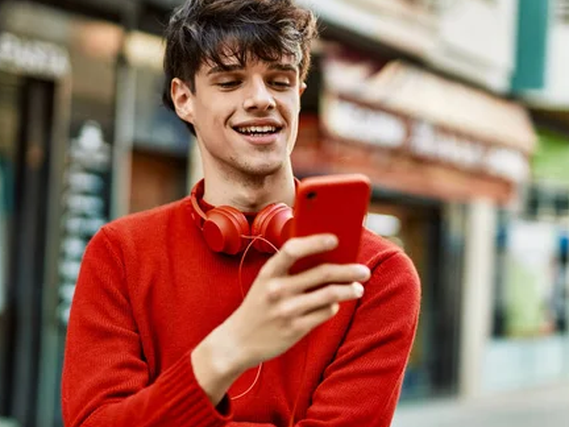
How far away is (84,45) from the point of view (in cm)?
876

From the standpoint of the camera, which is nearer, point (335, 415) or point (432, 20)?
point (335, 415)

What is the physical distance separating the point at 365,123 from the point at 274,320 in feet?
31.7

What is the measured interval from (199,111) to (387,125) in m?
9.58

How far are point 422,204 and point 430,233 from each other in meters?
0.53

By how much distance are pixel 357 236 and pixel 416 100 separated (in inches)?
448

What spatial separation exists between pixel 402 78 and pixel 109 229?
10.7 metres

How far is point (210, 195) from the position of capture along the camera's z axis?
2265 mm

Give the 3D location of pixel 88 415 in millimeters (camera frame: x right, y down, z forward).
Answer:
(-339, 350, 1928)

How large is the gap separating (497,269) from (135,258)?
14.6 m

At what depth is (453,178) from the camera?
43.6 ft

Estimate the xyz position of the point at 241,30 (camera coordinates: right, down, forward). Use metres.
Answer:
(-0.08, -0.35, 2.13)

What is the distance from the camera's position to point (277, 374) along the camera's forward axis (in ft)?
6.91

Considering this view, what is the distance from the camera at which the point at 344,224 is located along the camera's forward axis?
162 cm

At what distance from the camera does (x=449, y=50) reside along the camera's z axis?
561 inches

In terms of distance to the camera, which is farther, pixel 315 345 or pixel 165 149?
pixel 165 149

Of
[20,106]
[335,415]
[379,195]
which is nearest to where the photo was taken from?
[335,415]

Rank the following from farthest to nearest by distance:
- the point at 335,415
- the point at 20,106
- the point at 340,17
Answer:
the point at 340,17 → the point at 20,106 → the point at 335,415

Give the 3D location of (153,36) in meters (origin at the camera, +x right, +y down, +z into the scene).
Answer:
(-1.12, -1.52, 9.56)

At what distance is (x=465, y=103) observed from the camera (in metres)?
14.2

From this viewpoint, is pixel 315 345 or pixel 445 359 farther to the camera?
pixel 445 359

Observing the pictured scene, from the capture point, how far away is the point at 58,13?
8.49 m

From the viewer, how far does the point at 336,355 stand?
2.12 m
